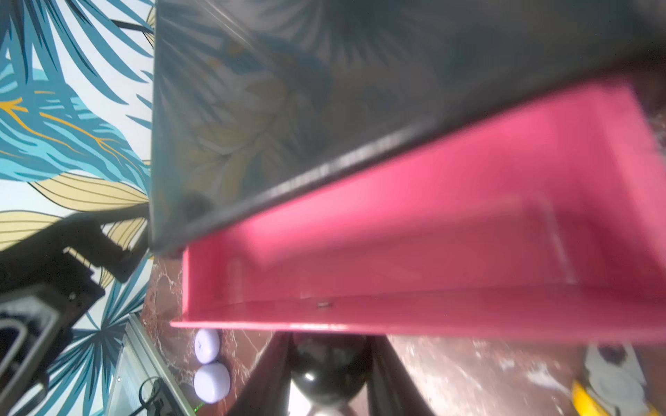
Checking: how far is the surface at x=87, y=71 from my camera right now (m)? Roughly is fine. 0.44
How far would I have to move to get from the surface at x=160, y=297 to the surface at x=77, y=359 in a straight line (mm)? 244
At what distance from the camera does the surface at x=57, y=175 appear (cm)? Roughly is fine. 44
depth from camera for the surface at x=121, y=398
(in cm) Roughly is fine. 54
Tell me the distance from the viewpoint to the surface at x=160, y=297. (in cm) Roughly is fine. 50
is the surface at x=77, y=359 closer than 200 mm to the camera No.
